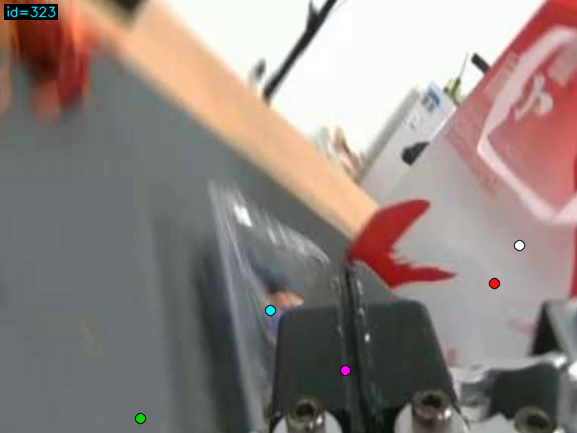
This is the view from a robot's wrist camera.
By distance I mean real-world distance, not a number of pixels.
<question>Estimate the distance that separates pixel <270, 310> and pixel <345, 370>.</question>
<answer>18.8 centimetres.</answer>
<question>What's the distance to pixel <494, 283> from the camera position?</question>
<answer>32.9 centimetres.</answer>
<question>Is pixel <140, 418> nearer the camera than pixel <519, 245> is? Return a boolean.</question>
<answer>True</answer>
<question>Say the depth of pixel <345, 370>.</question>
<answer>11.2 centimetres.</answer>
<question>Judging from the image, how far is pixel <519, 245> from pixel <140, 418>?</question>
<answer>26.4 centimetres.</answer>
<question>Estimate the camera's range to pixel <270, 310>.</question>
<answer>29.7 centimetres.</answer>
